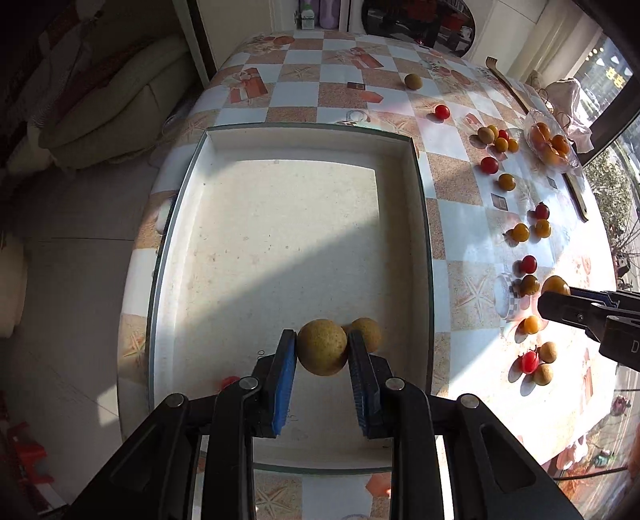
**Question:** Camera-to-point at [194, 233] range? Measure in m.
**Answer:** 0.209

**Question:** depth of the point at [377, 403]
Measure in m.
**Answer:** 0.072

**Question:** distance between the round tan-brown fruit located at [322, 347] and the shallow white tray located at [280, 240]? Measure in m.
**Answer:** 0.122

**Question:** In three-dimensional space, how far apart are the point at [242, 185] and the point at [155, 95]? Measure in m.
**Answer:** 0.882

